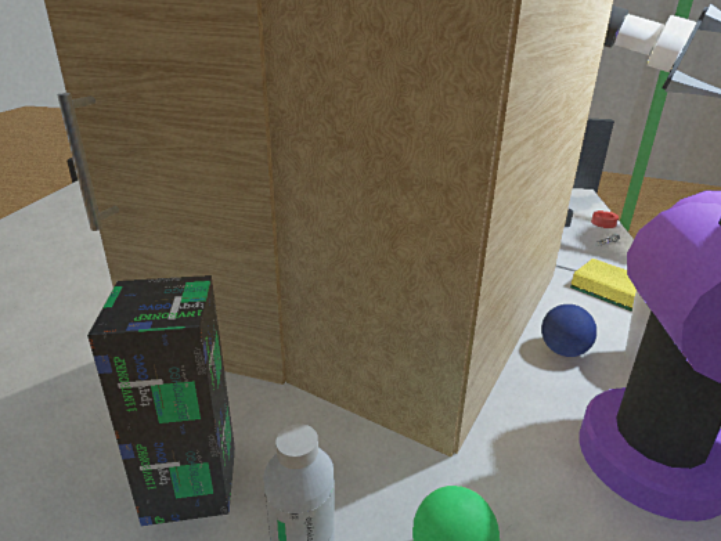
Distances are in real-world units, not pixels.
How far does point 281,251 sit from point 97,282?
1.399ft

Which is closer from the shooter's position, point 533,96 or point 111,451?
point 533,96

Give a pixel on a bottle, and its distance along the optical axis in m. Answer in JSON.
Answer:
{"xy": [299, 500], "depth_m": 0.367}

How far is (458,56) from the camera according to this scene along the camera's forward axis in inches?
13.23

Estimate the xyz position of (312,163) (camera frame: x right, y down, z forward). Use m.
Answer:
(-0.042, -0.094, 0.441)

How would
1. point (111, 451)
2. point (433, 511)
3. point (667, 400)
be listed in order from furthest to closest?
point (111, 451) > point (667, 400) > point (433, 511)

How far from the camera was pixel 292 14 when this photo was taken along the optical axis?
0.390 m

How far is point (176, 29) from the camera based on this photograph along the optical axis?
1.399 feet

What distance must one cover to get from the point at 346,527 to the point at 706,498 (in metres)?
0.305

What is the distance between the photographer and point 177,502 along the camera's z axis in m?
0.429

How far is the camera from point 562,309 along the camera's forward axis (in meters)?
0.617

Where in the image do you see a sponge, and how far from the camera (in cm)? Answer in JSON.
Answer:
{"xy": [605, 284], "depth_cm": 74.4}

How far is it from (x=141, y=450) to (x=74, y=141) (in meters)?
0.284

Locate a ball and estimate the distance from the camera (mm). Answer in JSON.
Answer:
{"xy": [569, 329], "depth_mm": 599}

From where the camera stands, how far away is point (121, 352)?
13.83 inches

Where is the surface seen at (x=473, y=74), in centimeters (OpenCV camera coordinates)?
(7.7, -13.4, 33.6)

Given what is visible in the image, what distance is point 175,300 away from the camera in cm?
37.8

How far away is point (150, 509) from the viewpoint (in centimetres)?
42.8

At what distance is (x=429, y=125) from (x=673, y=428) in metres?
0.333
